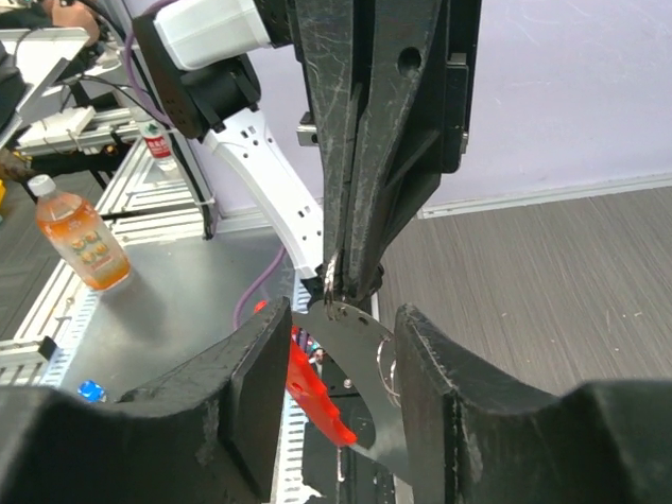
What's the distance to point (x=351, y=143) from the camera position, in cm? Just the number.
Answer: 15.5
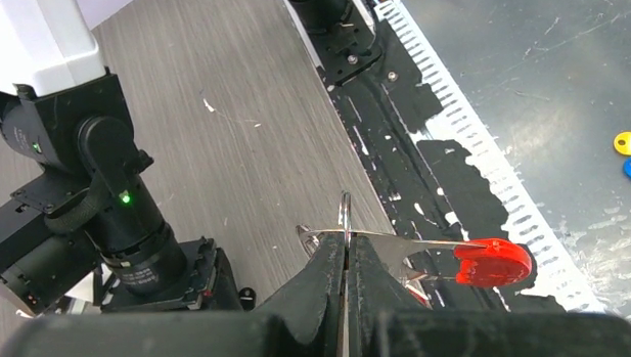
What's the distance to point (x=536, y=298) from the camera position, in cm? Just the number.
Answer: 36.5
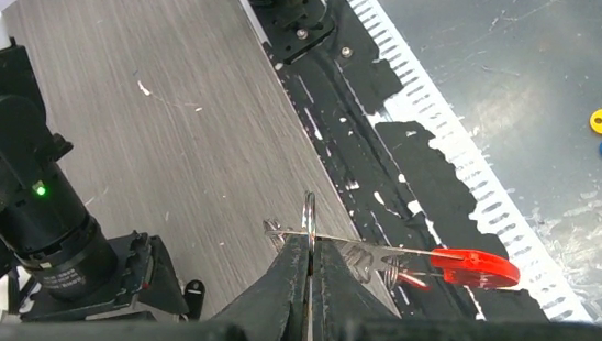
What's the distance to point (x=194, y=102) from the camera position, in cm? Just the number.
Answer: 54.5
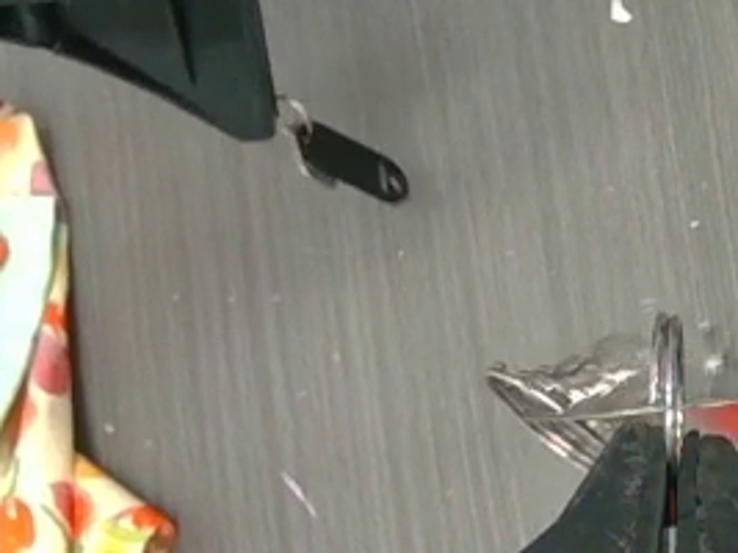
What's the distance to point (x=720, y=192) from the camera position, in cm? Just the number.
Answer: 39.4
